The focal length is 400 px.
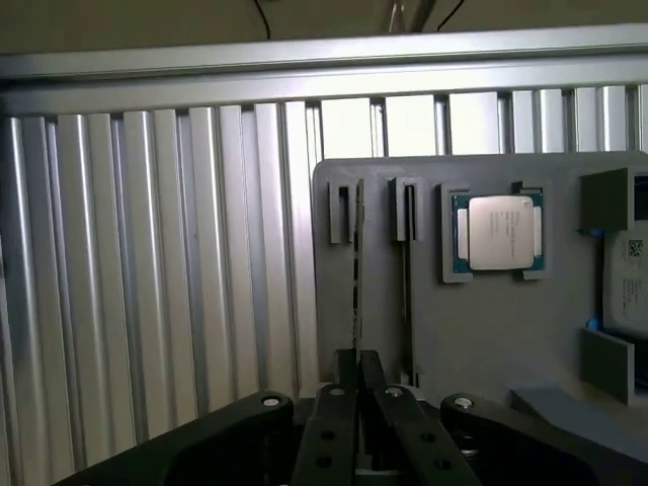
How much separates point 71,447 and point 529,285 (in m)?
0.298

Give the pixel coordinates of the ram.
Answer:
(354,274)

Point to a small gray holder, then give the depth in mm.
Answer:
[344, 213], 235 mm

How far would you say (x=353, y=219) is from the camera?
0.767ft

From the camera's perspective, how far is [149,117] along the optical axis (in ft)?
0.794

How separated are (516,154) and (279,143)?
0.467 ft

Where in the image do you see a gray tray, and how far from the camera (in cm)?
(477, 333), 23.9 cm

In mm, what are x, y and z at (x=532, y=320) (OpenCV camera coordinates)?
(126, 44, 239)

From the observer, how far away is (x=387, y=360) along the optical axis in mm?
238

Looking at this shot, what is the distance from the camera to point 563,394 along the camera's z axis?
0.764 feet

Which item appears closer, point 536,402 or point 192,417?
point 536,402

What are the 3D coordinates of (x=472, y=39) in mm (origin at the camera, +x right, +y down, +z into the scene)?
(90, -125, 238)

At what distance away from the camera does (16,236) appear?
9.53 inches

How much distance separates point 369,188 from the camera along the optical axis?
23.6 centimetres

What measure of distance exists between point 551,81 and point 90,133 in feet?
0.931

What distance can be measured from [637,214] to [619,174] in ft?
0.075

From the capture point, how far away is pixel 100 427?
0.805 ft

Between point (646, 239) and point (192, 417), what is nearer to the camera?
point (646, 239)

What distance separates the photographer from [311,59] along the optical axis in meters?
0.238

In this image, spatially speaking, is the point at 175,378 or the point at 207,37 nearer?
the point at 175,378

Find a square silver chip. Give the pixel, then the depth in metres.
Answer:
(499, 233), 0.223 metres
